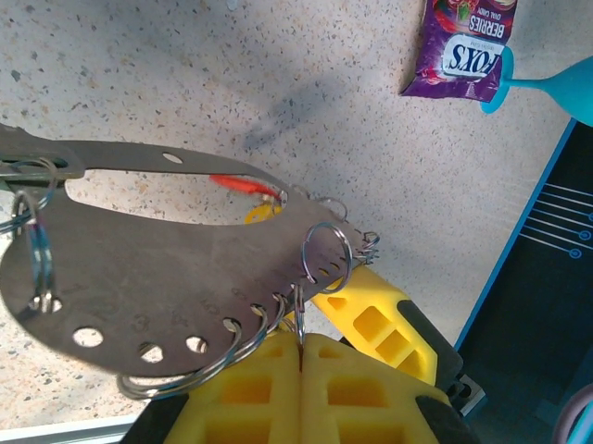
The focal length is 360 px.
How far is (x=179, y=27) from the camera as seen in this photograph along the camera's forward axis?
19.3cm

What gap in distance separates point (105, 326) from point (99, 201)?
0.155 metres

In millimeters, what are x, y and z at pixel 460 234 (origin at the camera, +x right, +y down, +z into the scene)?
(237, 19, 518)

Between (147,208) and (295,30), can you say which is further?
(295,30)

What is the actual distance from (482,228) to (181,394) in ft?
1.928

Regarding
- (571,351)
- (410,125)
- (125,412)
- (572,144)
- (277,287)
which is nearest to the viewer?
(277,287)

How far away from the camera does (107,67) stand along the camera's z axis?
0.179 meters

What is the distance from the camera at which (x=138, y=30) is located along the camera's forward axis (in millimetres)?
181

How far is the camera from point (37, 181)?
0.088 m

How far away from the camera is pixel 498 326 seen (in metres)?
0.687

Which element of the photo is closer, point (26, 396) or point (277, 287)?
point (277, 287)

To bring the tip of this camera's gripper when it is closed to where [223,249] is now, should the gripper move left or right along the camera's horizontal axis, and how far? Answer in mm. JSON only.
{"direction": "left", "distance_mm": 22}

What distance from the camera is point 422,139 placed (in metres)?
0.372

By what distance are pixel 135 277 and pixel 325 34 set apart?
9.22 inches

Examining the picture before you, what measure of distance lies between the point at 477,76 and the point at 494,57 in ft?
0.067

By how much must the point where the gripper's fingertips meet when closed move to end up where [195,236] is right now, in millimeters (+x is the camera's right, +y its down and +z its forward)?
(-29, -30, 8)

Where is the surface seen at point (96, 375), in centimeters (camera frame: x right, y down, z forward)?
(-13.0, 10.0, 23.3)

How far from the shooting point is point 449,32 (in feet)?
0.974

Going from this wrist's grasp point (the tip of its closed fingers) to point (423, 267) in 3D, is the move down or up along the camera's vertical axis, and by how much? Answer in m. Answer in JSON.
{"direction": "down", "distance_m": 0.027}

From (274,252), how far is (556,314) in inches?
28.20

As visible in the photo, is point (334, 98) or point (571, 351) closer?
point (334, 98)

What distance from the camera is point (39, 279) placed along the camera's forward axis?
0.065 metres

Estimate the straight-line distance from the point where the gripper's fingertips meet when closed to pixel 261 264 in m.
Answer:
0.029

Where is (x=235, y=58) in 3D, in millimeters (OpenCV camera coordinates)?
(-37, -99, 219)

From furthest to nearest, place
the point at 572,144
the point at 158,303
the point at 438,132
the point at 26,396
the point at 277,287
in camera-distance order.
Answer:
1. the point at 572,144
2. the point at 438,132
3. the point at 26,396
4. the point at 277,287
5. the point at 158,303

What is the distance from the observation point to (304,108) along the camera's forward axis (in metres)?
0.264
